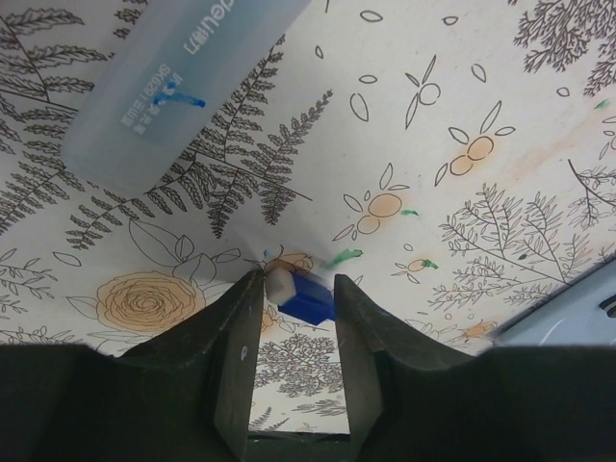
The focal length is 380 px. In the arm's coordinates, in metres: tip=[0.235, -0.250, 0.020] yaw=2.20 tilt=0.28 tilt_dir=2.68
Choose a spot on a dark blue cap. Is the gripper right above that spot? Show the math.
Dark blue cap: pixel (311, 300)
Where the gripper would land: (297, 280)
Gap right in the picture ≈ 0.004 m
Gap up in the picture ≈ -0.004 m
Picture right, in the arm's axes = (cos(yaw), sin(yaw)) = (cos(2.20), sin(2.20)) = (-0.589, 0.808)
Picture up, in the arm's axes = (-sin(yaw), cos(yaw)) = (-0.808, -0.589)
Move = gap right × picture right + gap up × picture up = 0.004 × (-0.589, 0.808) + (-0.004) × (-0.808, -0.589) = (0.001, 0.006) m
New position = tip + move = (0.235, -0.250) + (0.001, 0.006) = (0.236, -0.244) m
Length of the move = √(0.001² + 0.006²) = 0.006 m
Lined up (within 0.02 m)? 0.006 < 0.02, so yes
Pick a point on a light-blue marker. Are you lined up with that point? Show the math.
Light-blue marker: pixel (173, 78)
Where the gripper would land: (297, 280)
Gap right in the picture ≈ -0.029 m
Gap up in the picture ≈ 0.086 m
Picture right, in the arm's axes = (cos(yaw), sin(yaw)) = (cos(2.20), sin(2.20)) = (-0.589, 0.808)
Picture up, in the arm's axes = (-sin(yaw), cos(yaw)) = (-0.808, -0.589)
Move = gap right × picture right + gap up × picture up = -0.029 × (-0.589, 0.808) + 0.086 × (-0.808, -0.589) = (-0.052, -0.074) m
New position = tip + move = (0.235, -0.250) + (-0.052, -0.074) = (0.183, -0.324) m
Length of the move = √((-0.052)² + (-0.074)²) = 0.090 m
Lined up (within 0.02 m)? 0.090 ≥ 0.02, so no
